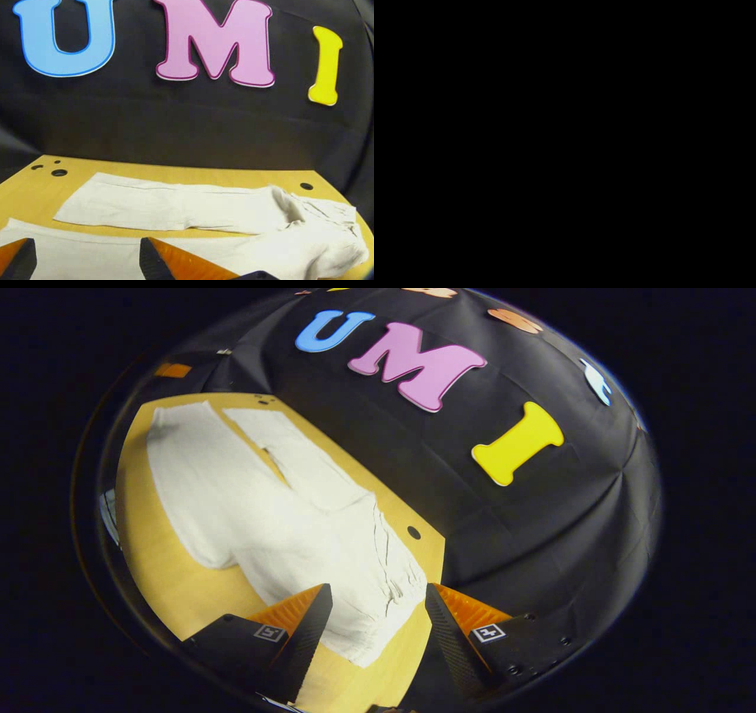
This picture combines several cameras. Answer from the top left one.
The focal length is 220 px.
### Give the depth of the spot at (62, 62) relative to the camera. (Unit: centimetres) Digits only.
48.3

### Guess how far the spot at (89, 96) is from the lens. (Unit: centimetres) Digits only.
55.6

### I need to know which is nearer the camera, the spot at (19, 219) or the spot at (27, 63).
spot at (19, 219)

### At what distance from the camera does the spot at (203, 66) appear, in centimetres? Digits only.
54.2

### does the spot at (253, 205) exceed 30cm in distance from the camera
yes

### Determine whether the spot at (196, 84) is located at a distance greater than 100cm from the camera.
no

